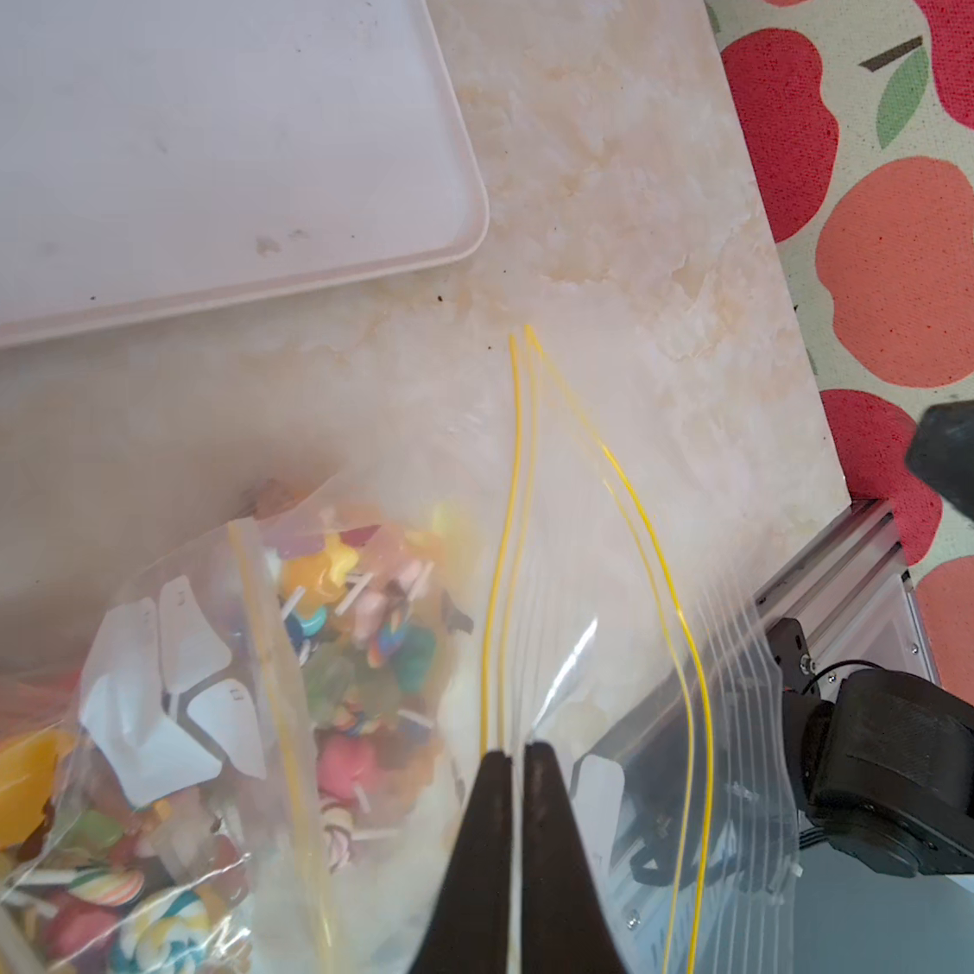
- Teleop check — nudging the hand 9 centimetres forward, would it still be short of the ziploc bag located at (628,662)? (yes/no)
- Yes
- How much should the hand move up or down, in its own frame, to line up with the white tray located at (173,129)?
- Up by 8.9 centimetres
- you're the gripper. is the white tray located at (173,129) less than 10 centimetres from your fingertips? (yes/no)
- No
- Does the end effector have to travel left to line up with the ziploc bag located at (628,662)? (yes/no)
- No
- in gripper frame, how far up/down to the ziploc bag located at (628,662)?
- Down by 19.0 centimetres
